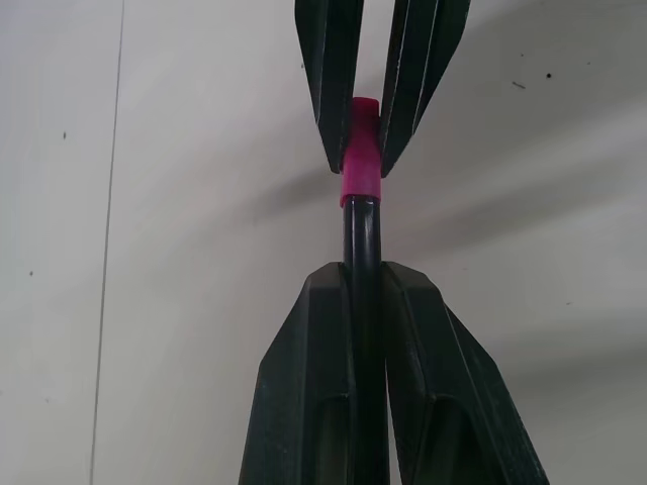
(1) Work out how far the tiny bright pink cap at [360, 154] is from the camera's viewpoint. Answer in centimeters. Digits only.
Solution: 10.2
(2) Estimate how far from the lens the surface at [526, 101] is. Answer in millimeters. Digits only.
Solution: 142
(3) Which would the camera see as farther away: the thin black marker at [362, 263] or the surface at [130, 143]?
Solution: surface at [130, 143]
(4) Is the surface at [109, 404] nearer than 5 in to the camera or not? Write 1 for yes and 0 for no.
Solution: 0
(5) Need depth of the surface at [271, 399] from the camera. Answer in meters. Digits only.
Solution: 0.061
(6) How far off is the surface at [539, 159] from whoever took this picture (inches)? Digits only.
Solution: 5.3
